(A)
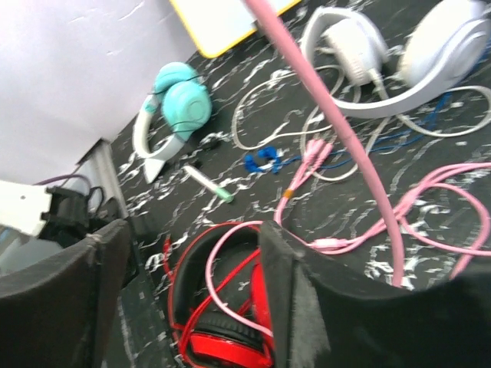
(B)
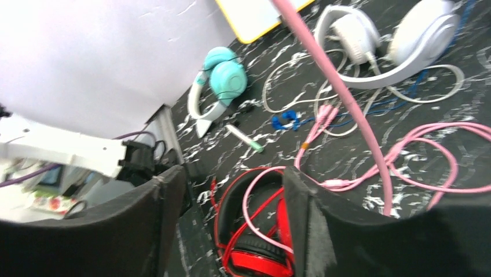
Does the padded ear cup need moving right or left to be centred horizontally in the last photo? left
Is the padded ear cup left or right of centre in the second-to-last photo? right
